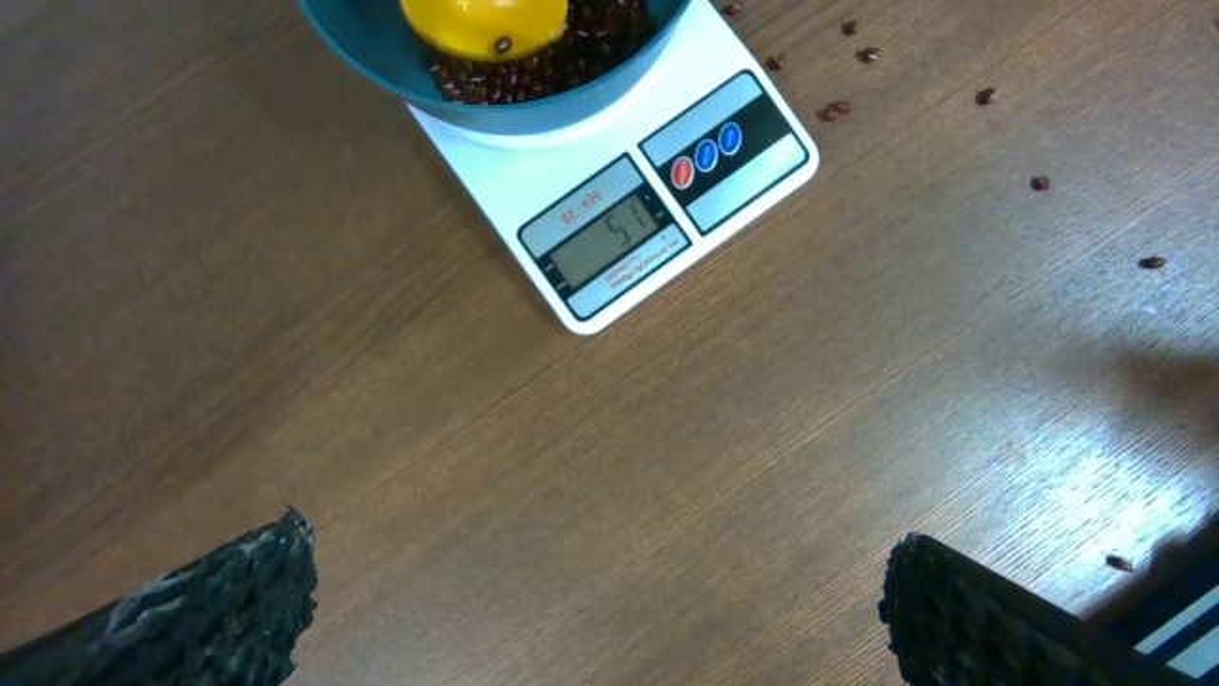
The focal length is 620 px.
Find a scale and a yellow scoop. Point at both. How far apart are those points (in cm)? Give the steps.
Scale: at (616, 193), depth ≈ 30.3 cm
Yellow scoop: at (467, 27), depth ≈ 28.3 cm
Offset across the image ≈ 10.0 cm
Depth offset = 30.3 − 28.3 = 2.0 cm
Total distance = √(offset across the image² + depth offset²) = √(10.0² + 2.0²) = 10.2 cm
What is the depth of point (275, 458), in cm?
31.7
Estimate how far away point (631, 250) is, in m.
0.303
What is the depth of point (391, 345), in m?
0.321
